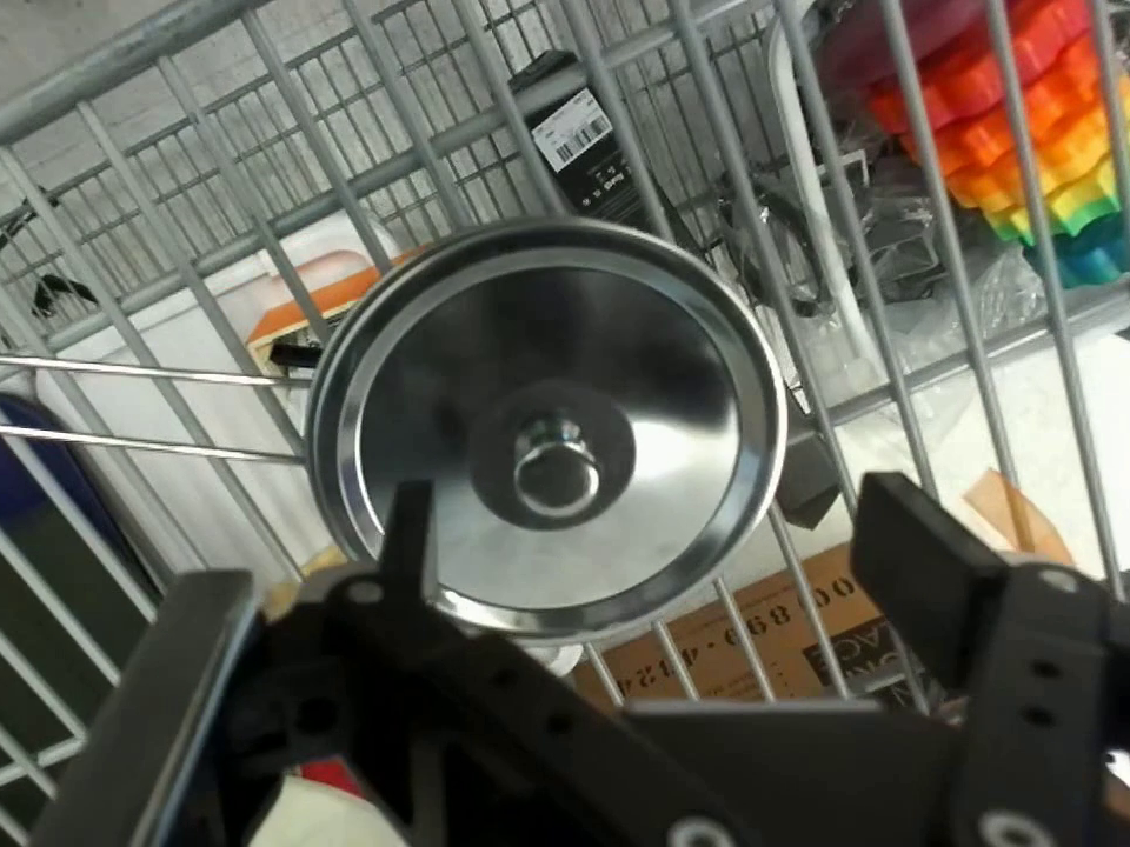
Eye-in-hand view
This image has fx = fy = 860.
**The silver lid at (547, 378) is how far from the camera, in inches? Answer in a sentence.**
The silver lid at (547, 378) sits 6.9 inches from the camera.

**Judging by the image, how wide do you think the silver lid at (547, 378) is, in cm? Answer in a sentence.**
From the image, the width of the silver lid at (547, 378) is estimated at 9.3 centimetres.

